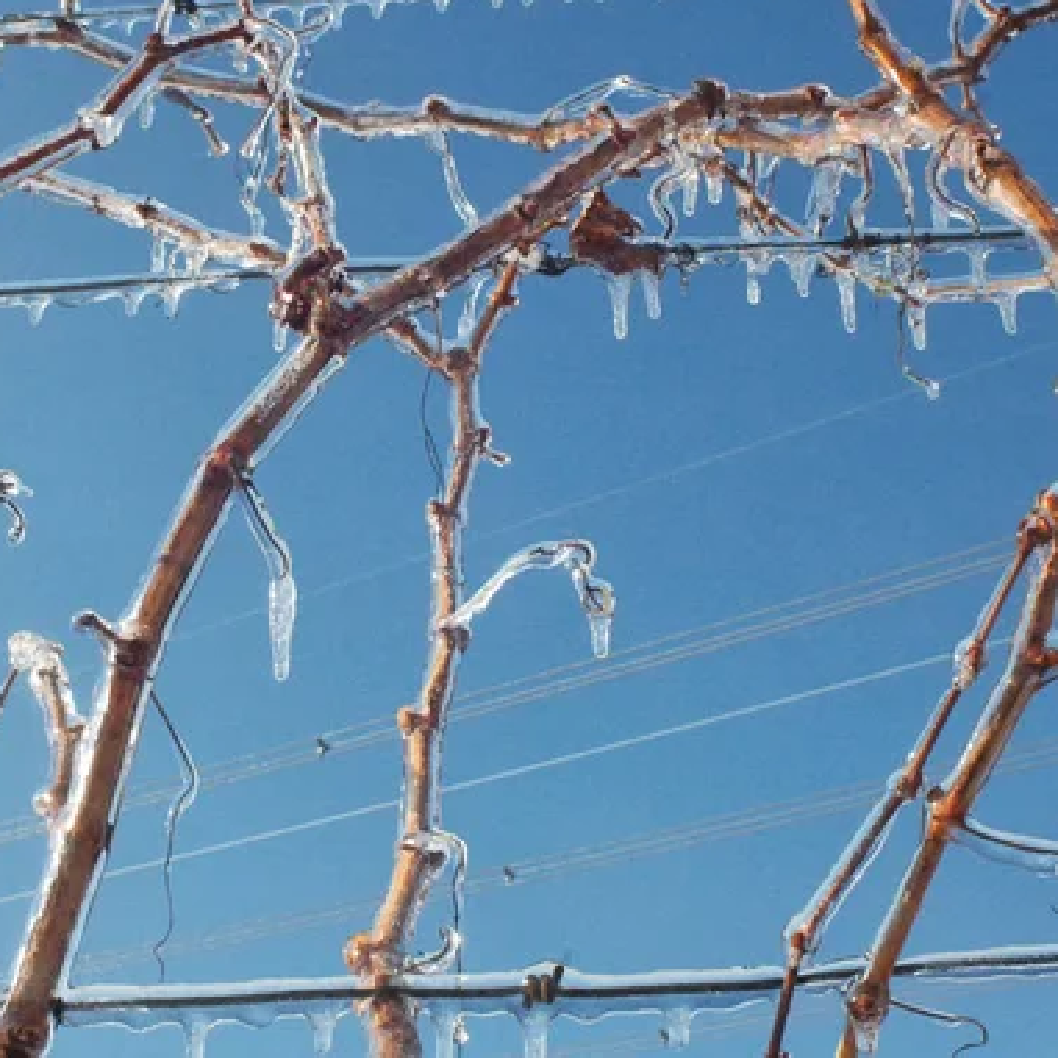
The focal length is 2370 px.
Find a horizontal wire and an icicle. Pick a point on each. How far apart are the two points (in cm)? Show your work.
Horizontal wire: pixel (345, 989), depth ≈ 60.1 cm
Icicle: pixel (276, 576), depth ≈ 65.4 cm
Gap across the image ≈ 10.6 cm
Depth gap = 65.4 - 60.1 = 5.3 cm
Straight-line distance = √(gap across the image² + depth gap²) = √(10.6² + 5.3²) = 11.9 cm
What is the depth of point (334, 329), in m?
0.653
